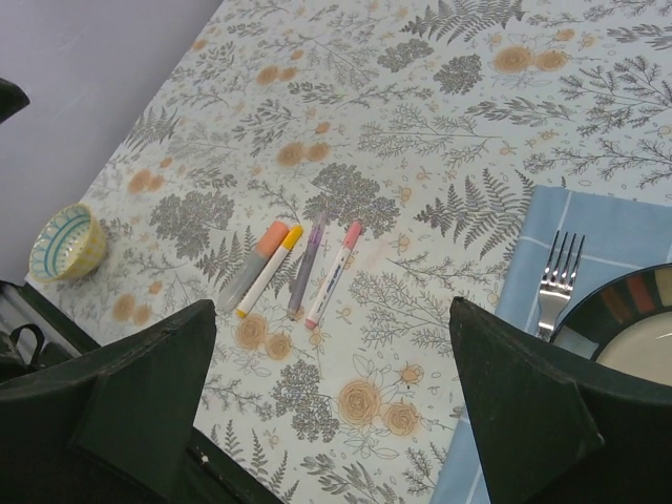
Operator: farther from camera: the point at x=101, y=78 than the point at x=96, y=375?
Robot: yes
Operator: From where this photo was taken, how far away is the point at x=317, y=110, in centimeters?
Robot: 56.0 cm
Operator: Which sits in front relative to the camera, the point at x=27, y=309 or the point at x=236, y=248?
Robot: the point at x=236, y=248
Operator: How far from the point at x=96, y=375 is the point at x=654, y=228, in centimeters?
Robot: 39.6 cm
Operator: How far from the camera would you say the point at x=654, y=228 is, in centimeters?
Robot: 32.9 cm
